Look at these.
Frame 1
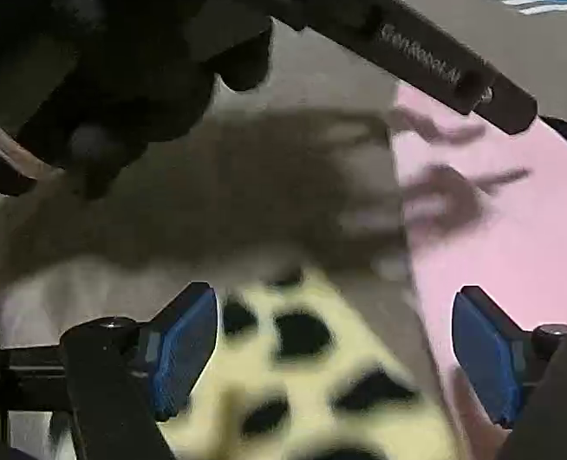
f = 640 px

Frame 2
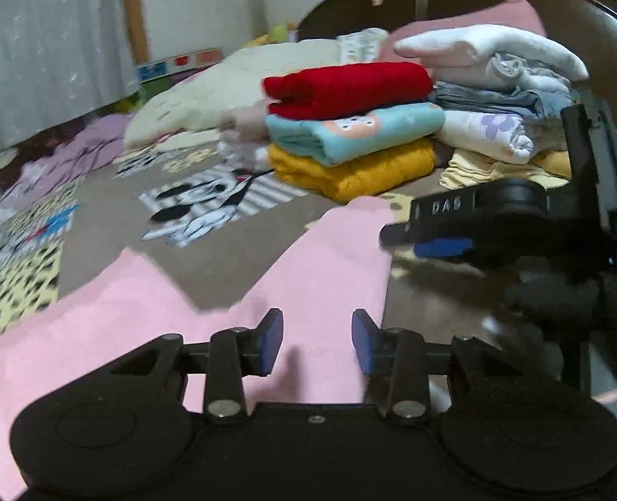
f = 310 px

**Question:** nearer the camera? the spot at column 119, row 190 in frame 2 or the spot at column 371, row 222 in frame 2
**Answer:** Closer: the spot at column 371, row 222 in frame 2

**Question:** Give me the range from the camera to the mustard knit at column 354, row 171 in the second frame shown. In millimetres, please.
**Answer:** Maybe 359 millimeters.

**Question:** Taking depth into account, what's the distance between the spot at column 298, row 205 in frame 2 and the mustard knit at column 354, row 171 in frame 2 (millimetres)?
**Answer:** Close to 85 millimeters.

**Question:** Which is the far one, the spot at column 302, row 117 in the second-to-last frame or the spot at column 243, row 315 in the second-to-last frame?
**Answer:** That would be the spot at column 302, row 117 in the second-to-last frame.

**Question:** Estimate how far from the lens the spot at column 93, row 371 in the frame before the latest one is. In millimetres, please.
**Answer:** Roughly 84 millimeters from the viewpoint.

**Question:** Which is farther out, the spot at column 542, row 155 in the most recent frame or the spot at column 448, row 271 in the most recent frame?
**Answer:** The spot at column 542, row 155 in the most recent frame is further.

